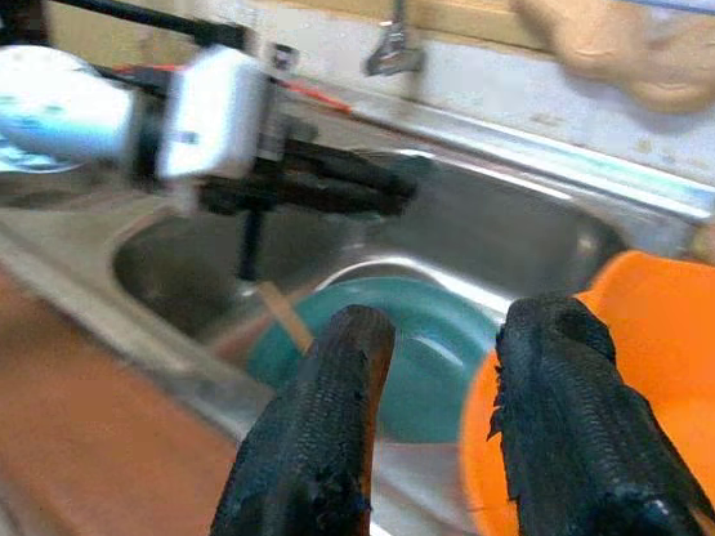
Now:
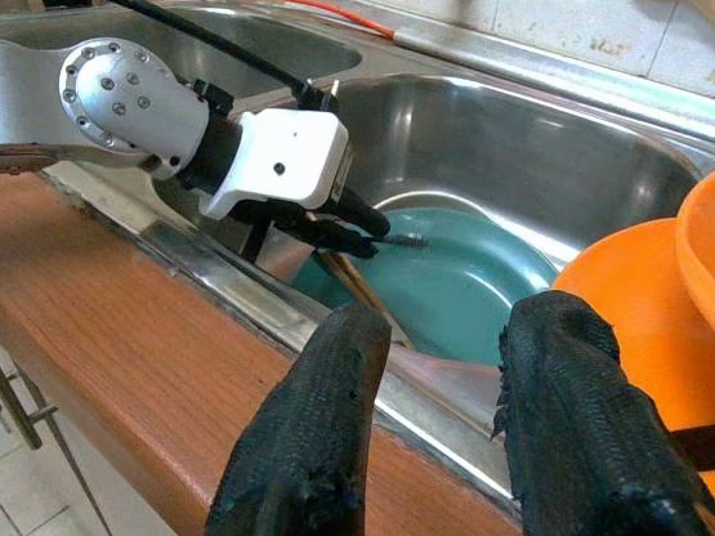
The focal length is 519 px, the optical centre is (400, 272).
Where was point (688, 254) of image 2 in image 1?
hidden
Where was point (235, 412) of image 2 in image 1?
[182, 508]
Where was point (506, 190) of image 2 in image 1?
[460, 253]
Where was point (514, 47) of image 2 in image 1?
[462, 120]
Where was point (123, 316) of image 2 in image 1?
[72, 410]
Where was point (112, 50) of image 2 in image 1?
moved
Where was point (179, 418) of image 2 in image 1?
[123, 514]
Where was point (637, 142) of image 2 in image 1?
[575, 208]
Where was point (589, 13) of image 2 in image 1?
[527, 90]
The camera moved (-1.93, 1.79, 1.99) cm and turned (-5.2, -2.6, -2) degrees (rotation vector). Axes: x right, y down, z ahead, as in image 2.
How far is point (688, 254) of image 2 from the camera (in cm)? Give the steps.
Match in image 1: hidden, so can't triangulate
Depth ≈ 19.4 cm
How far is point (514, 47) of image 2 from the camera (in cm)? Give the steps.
Match in image 1: (462, 120)
Lens distortion: small
Without the rotation = (462, 120) rotated by (5.2, 2.6, 2) degrees = (495, 69)
Shift in y = 69 - 47 = 22 px
Pixels from centre = 69 - 272 = -203 px
Depth = (focal length · move down - pixels from centre · move ahead) / shift = (519 · 1.79 - (-203) · 1.99) / 22 = (929.01 - (-403.97)) / 22 = 1332.98 / 22 = 60.6 cm
